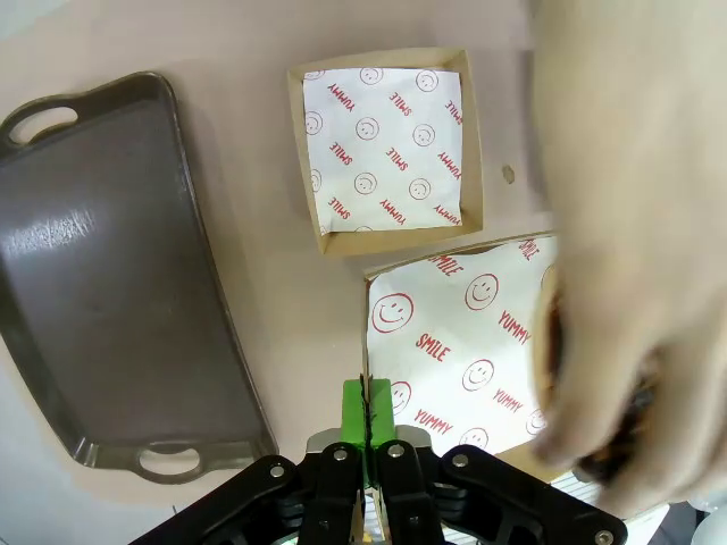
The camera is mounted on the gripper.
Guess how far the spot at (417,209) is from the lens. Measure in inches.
13.0 inches
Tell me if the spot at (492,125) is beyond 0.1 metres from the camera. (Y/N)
Y
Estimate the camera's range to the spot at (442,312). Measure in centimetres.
14.7 centimetres
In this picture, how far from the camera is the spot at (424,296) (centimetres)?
14.4 centimetres
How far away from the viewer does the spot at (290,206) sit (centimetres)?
32.3 centimetres
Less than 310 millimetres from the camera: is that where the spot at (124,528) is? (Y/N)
N
